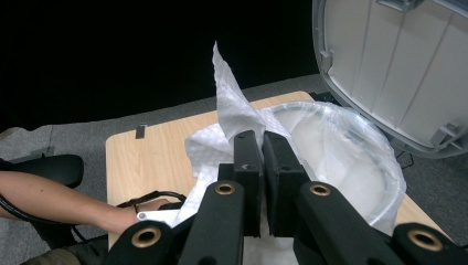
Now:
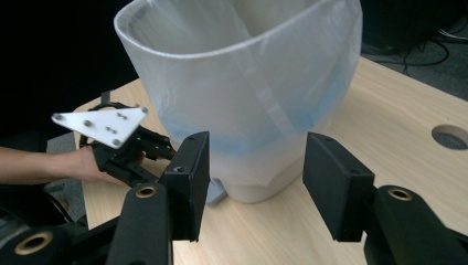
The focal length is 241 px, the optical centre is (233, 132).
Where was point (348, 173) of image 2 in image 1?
on the gripper
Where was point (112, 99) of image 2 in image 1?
[146, 134]
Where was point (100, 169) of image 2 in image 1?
hidden
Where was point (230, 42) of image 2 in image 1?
hidden
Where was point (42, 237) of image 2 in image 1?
on the gripper
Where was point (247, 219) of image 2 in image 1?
out of view
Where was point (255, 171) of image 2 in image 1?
out of view
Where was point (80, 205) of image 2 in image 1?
hidden
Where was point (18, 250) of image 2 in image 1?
on the gripper
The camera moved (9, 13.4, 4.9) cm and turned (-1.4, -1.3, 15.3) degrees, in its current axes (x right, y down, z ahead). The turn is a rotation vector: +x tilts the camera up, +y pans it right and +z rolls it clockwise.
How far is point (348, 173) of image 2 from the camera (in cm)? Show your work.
Match in image 1: it moves with the camera, so can't triangulate
Estimated depth ≈ 7.1 cm
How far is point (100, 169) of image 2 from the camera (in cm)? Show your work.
Match in image 1: hidden, so can't triangulate
Estimated depth ≈ 29.9 cm
